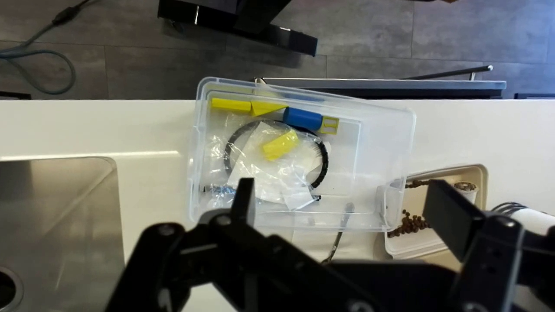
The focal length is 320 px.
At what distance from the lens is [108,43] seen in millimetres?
1253

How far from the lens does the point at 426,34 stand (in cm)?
159.7

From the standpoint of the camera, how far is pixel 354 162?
0.598 m

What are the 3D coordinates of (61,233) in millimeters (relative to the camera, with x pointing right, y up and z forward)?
(-337, -118, 490)

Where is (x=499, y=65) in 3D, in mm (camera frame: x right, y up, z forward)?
(1194, 501, 1735)

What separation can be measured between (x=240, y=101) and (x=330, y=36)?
111.1 cm

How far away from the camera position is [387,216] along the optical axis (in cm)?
60.8

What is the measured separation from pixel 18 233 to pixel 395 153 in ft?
2.106

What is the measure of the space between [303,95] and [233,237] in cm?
45.7

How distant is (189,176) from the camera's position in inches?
19.59

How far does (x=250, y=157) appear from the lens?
0.541 metres

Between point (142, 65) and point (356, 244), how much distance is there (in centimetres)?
111.7

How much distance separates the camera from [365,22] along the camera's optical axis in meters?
1.506

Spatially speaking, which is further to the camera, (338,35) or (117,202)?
(338,35)

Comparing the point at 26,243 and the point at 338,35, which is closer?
the point at 26,243

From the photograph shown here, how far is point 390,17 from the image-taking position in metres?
1.535

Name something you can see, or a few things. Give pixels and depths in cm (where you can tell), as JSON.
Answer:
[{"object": "clear rectangular bin", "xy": [383, 130]}, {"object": "steel sink", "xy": [87, 208], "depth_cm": 49.5}, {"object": "white countertop", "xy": [151, 130], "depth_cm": 50.2}]

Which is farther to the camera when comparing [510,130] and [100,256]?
[510,130]
